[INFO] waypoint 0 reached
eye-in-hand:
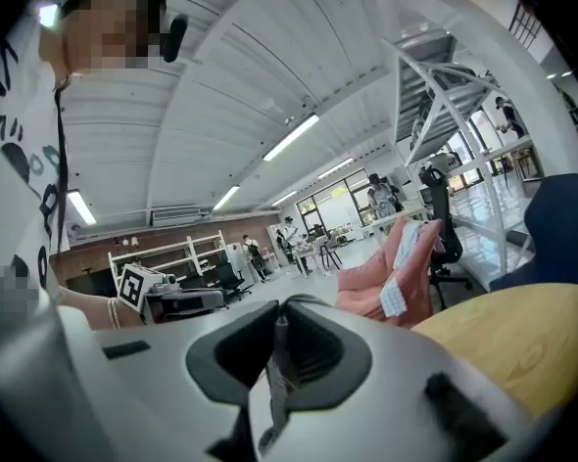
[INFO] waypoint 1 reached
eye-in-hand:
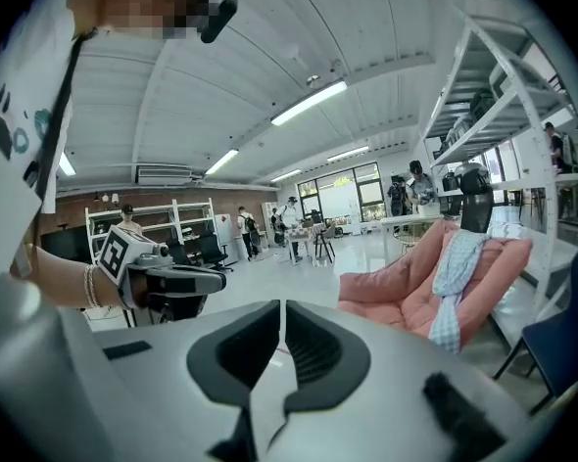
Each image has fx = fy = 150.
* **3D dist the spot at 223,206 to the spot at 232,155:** 7.4 feet
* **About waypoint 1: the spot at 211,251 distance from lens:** 11.3 feet
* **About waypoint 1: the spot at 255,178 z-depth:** 16.6 feet
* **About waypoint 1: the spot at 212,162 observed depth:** 11.3 feet
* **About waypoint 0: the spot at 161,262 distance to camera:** 10.5 feet
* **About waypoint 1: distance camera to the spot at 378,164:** 14.2 feet
